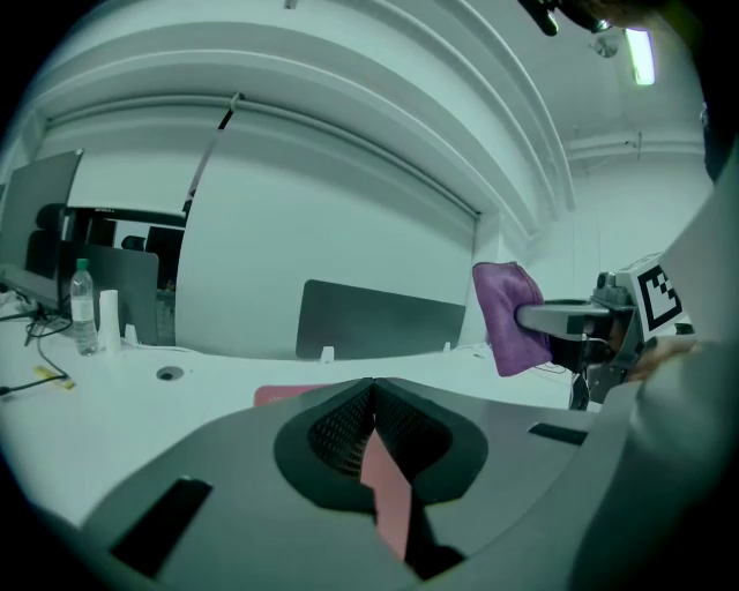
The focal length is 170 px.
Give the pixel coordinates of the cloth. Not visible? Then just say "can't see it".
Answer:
<508, 314>
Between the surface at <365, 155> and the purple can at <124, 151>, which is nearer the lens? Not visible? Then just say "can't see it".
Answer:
can't see it
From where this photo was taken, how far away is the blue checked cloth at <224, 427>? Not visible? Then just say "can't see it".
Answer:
can't see it
